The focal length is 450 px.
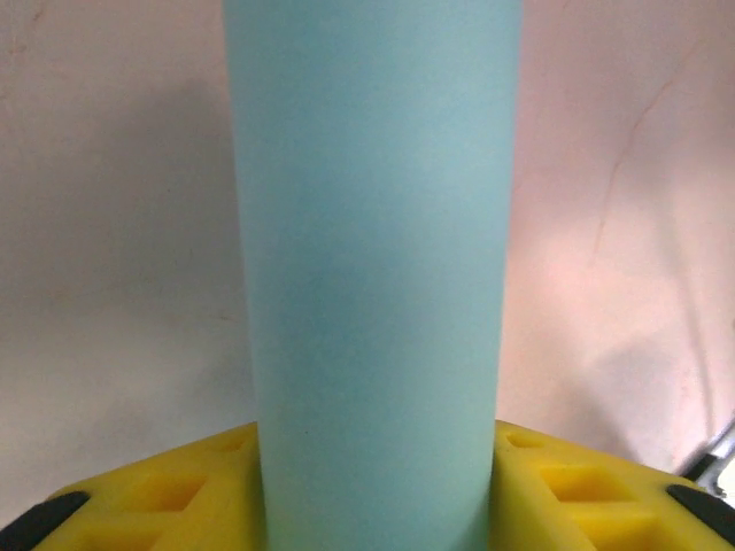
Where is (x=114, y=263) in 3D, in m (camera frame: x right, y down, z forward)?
(-0.072, -0.003, 0.127)

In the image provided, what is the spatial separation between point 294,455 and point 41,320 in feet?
0.313

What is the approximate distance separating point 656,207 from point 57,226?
332mm

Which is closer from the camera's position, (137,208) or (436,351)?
(436,351)

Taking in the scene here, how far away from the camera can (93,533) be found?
0.189 feet

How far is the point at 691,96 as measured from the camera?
0.309m

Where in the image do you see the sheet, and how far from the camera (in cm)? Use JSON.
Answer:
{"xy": [373, 265], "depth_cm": 5.4}

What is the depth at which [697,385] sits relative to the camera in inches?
14.97

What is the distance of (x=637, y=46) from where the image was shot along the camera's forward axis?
0.263 metres

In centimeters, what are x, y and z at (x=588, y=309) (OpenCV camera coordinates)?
(13.1, 2.1, 26.7)

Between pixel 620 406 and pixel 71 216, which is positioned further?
pixel 620 406

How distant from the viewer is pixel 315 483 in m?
0.063

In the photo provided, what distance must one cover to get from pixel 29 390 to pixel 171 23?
4.27 inches

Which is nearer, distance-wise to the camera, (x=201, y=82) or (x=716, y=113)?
(x=201, y=82)

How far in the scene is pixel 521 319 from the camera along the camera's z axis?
0.233 m

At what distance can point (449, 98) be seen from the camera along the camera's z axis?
0.051 meters

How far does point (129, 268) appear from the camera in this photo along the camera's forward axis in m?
0.129

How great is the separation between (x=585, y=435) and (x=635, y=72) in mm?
224
